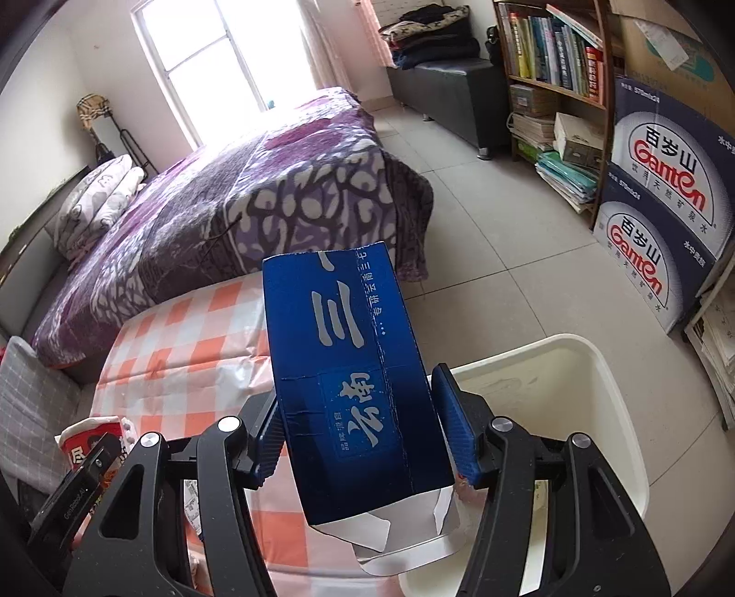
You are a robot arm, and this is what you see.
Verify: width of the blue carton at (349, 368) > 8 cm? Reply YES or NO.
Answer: NO
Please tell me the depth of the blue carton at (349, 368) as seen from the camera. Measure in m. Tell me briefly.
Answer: In camera coordinates, the blue carton at (349, 368) has a depth of 0.101 m.
